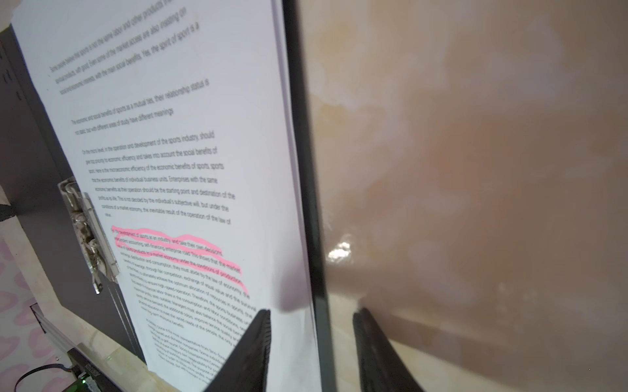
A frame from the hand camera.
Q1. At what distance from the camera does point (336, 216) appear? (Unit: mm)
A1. 86mm from the camera.

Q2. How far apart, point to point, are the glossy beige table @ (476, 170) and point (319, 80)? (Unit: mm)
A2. Looks like 54mm.

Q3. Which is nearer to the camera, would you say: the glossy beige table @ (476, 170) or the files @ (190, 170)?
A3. The glossy beige table is closer.

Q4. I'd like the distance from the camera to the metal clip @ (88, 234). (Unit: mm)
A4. About 198mm from the camera.

